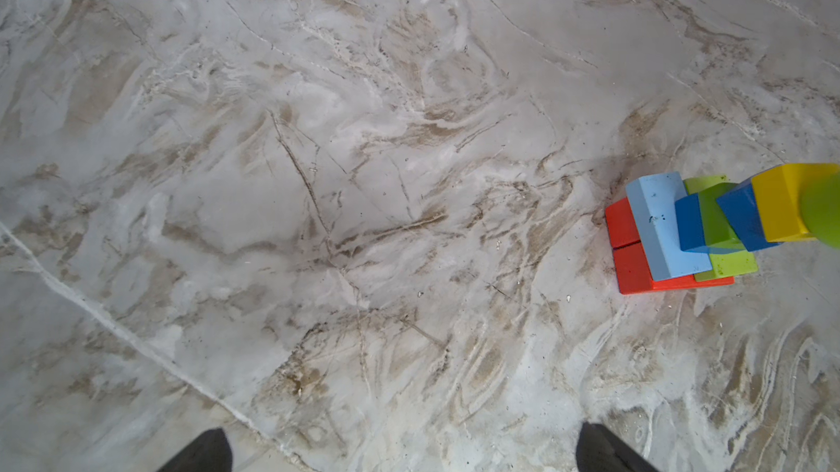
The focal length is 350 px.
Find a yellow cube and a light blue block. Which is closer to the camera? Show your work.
Yellow cube: pixel (779, 184), depth ≈ 16.0 cm
Light blue block: pixel (654, 193), depth ≈ 21.8 cm
Depths: 16.0 < 21.8
Closer to the camera: yellow cube
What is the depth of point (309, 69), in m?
0.26
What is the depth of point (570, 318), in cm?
24.2
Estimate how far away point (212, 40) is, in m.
0.25
